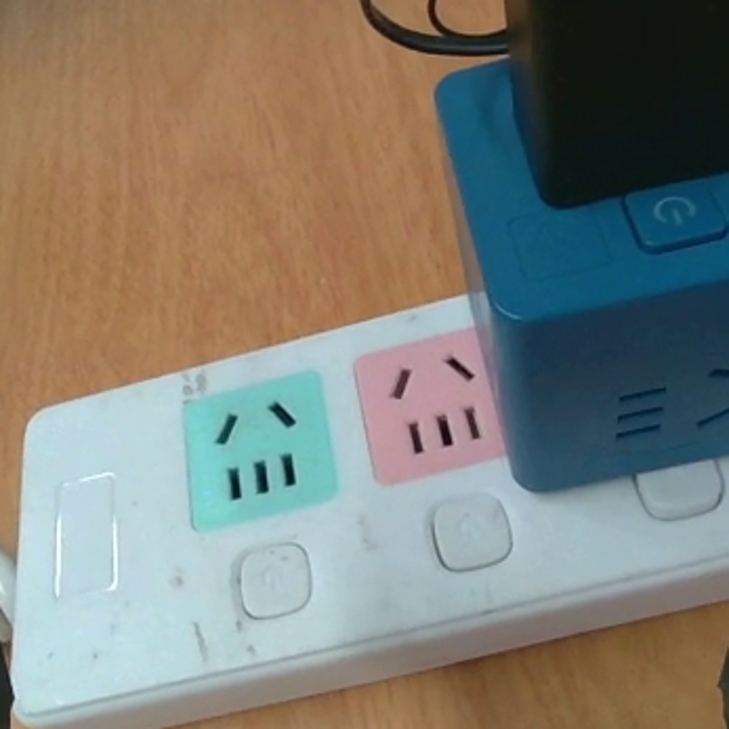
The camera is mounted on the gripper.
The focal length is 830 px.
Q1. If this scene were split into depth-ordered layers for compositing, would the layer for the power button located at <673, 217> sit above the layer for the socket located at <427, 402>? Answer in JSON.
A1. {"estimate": "yes"}

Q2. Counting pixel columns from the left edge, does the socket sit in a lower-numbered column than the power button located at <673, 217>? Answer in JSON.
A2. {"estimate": "yes"}

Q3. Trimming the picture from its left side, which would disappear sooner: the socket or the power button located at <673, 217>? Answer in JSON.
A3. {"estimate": "the socket"}

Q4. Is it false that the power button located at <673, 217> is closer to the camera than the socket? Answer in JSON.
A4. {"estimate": "no"}

